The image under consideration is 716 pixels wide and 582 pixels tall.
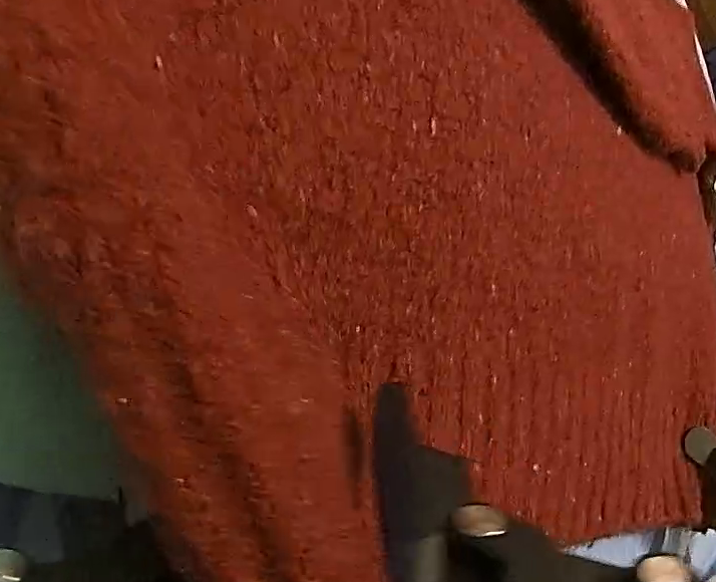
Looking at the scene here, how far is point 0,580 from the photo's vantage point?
67 millimetres

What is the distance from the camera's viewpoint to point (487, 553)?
0.266 ft

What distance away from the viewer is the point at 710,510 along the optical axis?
28.6cm

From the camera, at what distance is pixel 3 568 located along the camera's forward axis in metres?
0.070
